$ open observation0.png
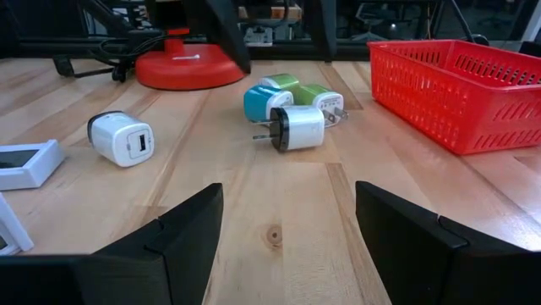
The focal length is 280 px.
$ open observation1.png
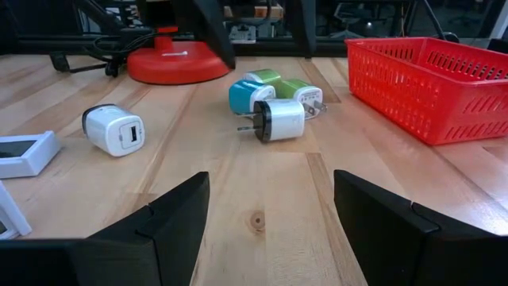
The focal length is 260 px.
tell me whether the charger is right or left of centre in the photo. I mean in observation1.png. left
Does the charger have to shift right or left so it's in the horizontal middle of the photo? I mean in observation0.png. right
